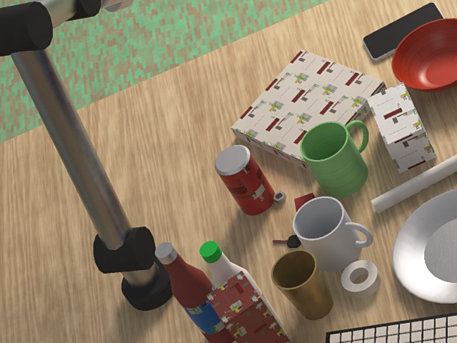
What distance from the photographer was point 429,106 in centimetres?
253.2

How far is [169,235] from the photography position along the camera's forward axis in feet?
8.503

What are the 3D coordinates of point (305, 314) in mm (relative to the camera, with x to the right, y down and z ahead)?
(123, 228, 2329)

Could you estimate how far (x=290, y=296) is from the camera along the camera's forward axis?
228.1cm

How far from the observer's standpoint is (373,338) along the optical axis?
7.378ft

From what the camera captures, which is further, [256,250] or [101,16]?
[101,16]

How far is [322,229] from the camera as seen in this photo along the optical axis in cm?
242.8

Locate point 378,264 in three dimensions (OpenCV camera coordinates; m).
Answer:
(0.243, 0.150, 2.355)

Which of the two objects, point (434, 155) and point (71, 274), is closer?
point (434, 155)

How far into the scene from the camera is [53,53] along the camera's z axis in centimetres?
468.5

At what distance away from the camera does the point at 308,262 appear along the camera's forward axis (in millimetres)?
2315

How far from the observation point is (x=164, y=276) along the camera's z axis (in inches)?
97.75

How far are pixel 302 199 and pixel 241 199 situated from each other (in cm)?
10.8

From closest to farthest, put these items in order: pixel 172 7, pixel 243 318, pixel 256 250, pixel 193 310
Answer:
pixel 243 318 → pixel 193 310 → pixel 256 250 → pixel 172 7

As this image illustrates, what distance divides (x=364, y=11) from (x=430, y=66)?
228mm

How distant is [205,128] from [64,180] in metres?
0.297

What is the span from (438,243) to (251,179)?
0.345 m
